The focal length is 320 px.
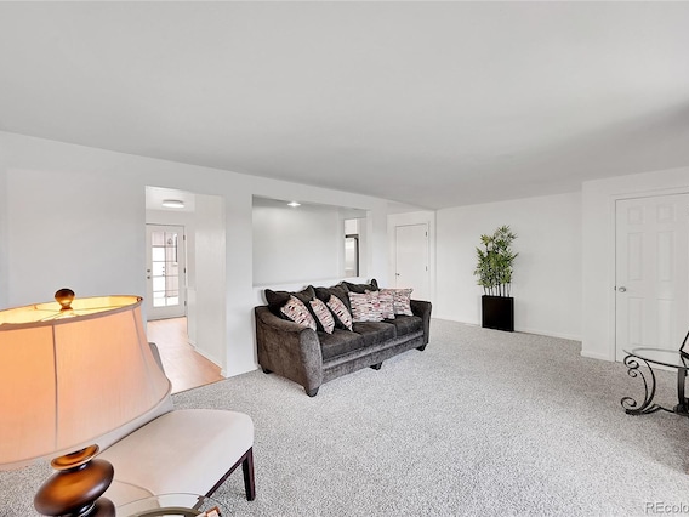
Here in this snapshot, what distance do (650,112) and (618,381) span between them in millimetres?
2667

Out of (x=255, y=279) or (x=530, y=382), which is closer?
(x=530, y=382)

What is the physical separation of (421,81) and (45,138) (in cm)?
290

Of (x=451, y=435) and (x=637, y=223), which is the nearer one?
(x=451, y=435)

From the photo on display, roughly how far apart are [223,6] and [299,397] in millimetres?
2940

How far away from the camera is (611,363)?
13.2 feet

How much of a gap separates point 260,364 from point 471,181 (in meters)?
3.46

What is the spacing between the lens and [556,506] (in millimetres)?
1761

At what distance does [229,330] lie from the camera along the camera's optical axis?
3.58 meters

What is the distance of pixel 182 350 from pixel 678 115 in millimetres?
5666

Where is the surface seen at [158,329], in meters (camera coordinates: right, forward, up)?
(-3.43, 5.82, -1.30)

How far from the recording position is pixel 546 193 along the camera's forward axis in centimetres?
511

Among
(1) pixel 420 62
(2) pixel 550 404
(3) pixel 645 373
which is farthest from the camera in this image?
(3) pixel 645 373

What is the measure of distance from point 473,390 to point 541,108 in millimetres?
2510

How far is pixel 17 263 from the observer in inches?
94.5

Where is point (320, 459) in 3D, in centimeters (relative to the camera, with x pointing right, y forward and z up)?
(-16, 214, -133)

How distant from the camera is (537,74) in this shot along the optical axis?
1.72 metres

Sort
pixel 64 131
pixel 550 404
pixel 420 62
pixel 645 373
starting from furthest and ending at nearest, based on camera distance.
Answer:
pixel 645 373 > pixel 550 404 > pixel 64 131 > pixel 420 62

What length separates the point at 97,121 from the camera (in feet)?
7.19

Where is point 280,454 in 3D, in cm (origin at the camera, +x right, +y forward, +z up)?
(-44, 219, -134)

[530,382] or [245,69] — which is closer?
[245,69]

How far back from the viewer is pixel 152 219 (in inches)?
260

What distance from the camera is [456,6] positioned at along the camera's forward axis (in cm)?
123
